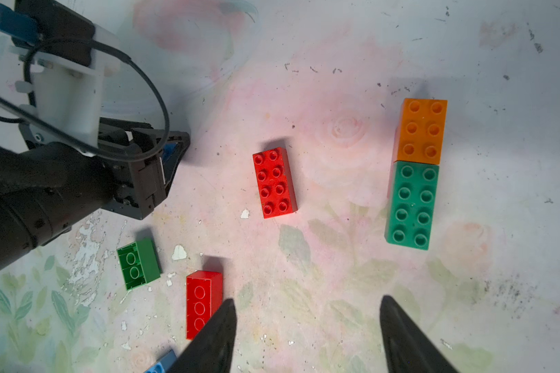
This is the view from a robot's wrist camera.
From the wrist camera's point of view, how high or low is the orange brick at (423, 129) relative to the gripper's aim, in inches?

up: 1.4

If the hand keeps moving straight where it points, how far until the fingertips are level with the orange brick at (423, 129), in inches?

4.7

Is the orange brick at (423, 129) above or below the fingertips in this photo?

above

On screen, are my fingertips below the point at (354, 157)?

yes

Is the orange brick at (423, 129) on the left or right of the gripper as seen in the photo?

right

